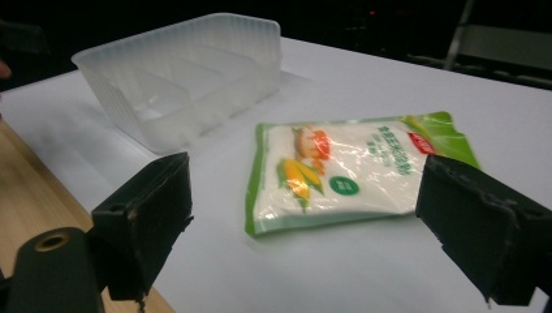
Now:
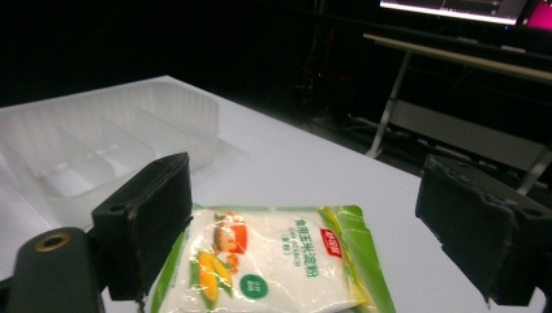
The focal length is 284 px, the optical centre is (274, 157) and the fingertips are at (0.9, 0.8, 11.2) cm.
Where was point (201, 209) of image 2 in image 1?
[276, 126]
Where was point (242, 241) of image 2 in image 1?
[325, 148]
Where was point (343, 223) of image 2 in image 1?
[431, 131]
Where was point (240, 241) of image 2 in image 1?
[322, 149]
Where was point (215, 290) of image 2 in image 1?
[305, 189]
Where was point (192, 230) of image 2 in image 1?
[271, 143]
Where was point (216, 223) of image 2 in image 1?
[295, 135]
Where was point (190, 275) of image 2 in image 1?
[278, 179]
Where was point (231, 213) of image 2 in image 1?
[308, 126]
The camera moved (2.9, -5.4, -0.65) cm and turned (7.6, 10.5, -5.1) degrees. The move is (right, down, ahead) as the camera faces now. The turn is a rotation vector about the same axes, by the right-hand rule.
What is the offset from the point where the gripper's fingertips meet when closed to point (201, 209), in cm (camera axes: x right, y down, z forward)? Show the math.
Same point in image 1: (276, 126)
Lens distortion: small
With the camera's turn undone = (276, 126) rotated by (-7.6, -10.5, 5.1) degrees = (225, 162)
Parallax in y = 162 − 209 = -47 px
Pixels from centre = 162 − 157 = 5 px
Depth = (focal length × move down − pixels from centre × move ahead) ÷ parallax = (284 × (-5.4) − 5 × (-0.65)) ÷ (-47) = (-1533.6 − (-3.25)) ÷ (-47) = -1530.35 ÷ (-47) = 32.6 cm
Right of the camera = (x − centre x) × depth ÷ focal length = (201 − 274) × 32.6 ÷ 284 = -8.4 cm
Down from the camera = (y − centre y) × depth ÷ focal length = (209 − 157) × 32.6 ÷ 284 = 6.0 cm
From the fingertips = (right, down, depth) − fingertips = (-8.4, 6.0, 32.6) − (0.9, 0.8, 11.2) = (-9.3, 5.2, 21.4) cm
Between the fingers? no
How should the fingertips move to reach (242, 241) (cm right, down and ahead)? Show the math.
Same point in image 1: (325, 148)
Lens distortion: small
With the camera's turn undone = (325, 148) rotated by (-7.6, -10.5, 5.1) degrees = (271, 188)
Parallax in y = 188 − 241 = -53 px
Pixels from centre = 188 − 157 = 31 px
Depth = (focal length × move down − pixels from centre × move ahead) ÷ parallax = (284 × (-5.4) − 31 × (-0.65)) ÷ (-53) = (-1533.6 − (-20.15)) ÷ (-53) = -1513.45 ÷ (-53) = 28.6 cm
Right of the camera = (x − centre x) × depth ÷ focal length = (242 − 274) × 28.6 ÷ 284 = -3.2 cm
Down from the camera = (y − centre y) × depth ÷ focal length = (241 − 157) × 28.6 ÷ 284 = 8.5 cm
From the fingertips = (right, down, depth) − fingertips = (-3.2, 8.5, 28.6) − (0.9, 0.8, 11.2) = (-4.1, 7.7, 17.4) cm
Between the fingers? no
